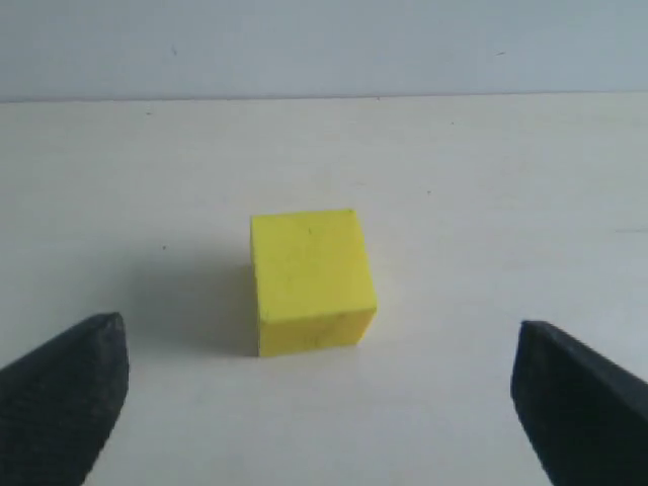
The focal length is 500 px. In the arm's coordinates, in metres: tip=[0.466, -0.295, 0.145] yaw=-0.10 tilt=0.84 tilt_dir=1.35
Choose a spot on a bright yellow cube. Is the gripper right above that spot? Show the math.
Bright yellow cube: at (316, 296)
Where the gripper would land: (282, 424)
Gap right in the image ≈ 0.012 m
Gap up in the image ≈ 0.054 m
Image right, in the arm's axes = (cos(yaw), sin(yaw)) = (cos(-0.10), sin(-0.10)) = (0.995, -0.100)
Image up, in the arm's axes = (-sin(yaw), cos(yaw)) = (0.100, 0.995)
Move = gap right × image right + gap up × image up = 0.012 × (0.995, -0.100) + 0.054 × (0.100, 0.995) = (0.017, 0.053) m
Goal = tip + move = (0.466, -0.295) + (0.017, 0.053) = (0.483, -0.242) m
Distance to move = √(0.017² + 0.053²) = 0.056 m
Lined up (within 0.02 m)? 0.056 ≥ 0.02, so no
